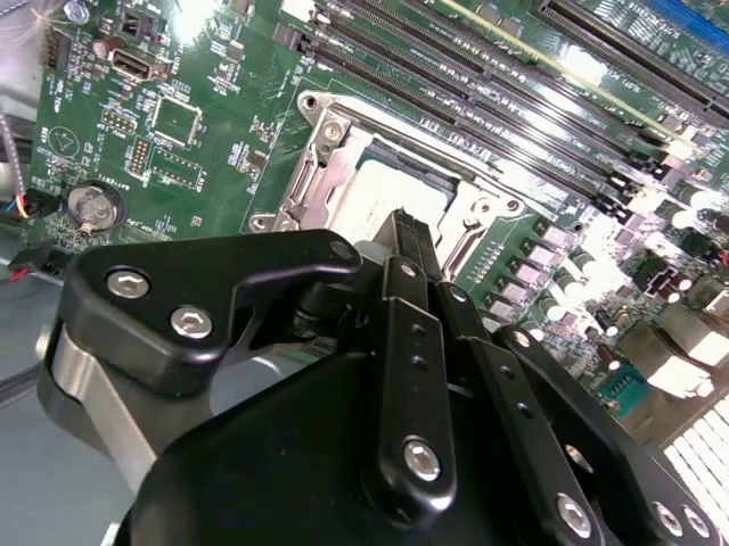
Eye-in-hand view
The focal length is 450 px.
For this photo, is the surface at x=216, y=443 or the surface at x=560, y=397 closer to the camera? -> Going with the surface at x=216, y=443.
Is the surface at x=73, y=418 or the surface at x=268, y=513 the nearer one? -> The surface at x=268, y=513 is closest.
What's the camera-distance offset of the surface at x=684, y=151 beyond the surface at x=395, y=269, in cm? No need to be exact. -> Approximately 4 centimetres.
Estimate the camera's range to the surface at x=540, y=476. (Unit: cm) No need to be exact. -> 7 centimetres.
dist the surface at x=73, y=418 to the surface at x=540, y=476, in cm? No need to be exact. -> My estimate is 8 centimetres.
